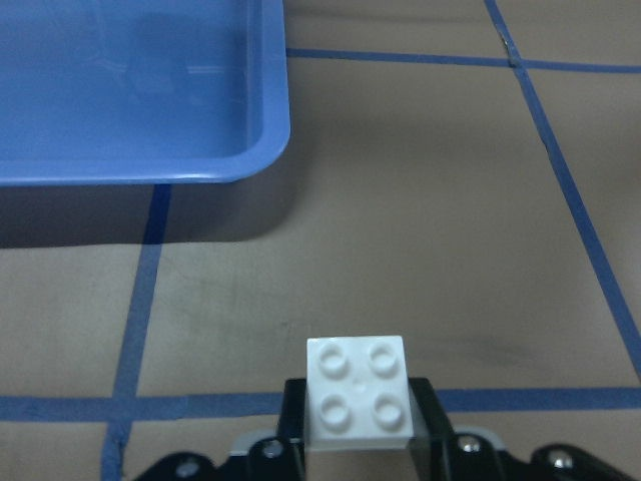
> The spot at x=179, y=436 and the spot at x=111, y=283: which is further from the camera? Tell me briefly.
That's the spot at x=111, y=283.
> The spot at x=517, y=294 and the spot at x=32, y=379: which is further from the camera? Tell me briefly.
That's the spot at x=517, y=294.
> The spot at x=294, y=117 and the spot at x=191, y=437: which is further from the camera? Tell me briefly.
That's the spot at x=294, y=117.
> How far does the spot at x=22, y=136 lie from the point of view of this shot? Round it. Tell me briefly.
The depth is 27 centimetres.
> How much is the distance from the spot at x=32, y=379 to the spot at x=191, y=437? Round it. Tell me briefly.
Somewhere around 7 centimetres.
